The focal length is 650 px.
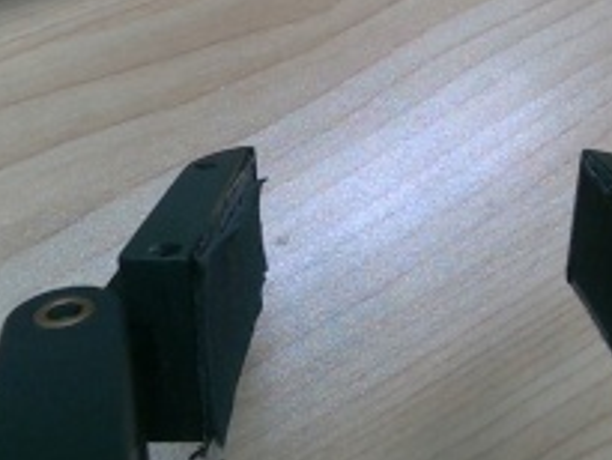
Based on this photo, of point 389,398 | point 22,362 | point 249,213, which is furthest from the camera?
point 389,398

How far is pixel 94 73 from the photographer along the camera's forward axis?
149 mm

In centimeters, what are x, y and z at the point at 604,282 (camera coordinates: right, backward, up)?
(4.6, -9.5, -0.8)

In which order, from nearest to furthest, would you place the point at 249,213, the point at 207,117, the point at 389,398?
the point at 249,213 → the point at 389,398 → the point at 207,117

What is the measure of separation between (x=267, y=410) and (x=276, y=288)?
2.4 cm

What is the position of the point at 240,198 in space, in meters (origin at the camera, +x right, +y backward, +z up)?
(-0.009, -0.097, 0.005)

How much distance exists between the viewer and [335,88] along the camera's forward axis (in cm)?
15.3

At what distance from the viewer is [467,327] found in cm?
13.3

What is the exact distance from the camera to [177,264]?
0.249 ft

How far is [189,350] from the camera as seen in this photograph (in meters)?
0.080

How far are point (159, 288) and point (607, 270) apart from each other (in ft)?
0.210

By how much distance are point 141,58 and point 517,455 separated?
118 mm

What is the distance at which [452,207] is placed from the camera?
144 mm

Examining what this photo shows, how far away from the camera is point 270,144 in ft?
0.479

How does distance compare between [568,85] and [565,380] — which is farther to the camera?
[568,85]

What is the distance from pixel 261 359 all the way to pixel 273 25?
8.1 centimetres

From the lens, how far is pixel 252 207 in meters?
0.104

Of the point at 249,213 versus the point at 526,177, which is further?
the point at 526,177

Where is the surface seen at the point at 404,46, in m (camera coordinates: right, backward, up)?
(0.025, -0.159, 0.046)

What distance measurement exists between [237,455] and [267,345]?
0.068ft

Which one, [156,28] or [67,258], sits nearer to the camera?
[67,258]

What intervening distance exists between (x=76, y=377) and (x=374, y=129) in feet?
0.326

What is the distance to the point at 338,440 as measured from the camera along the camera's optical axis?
4.86 inches
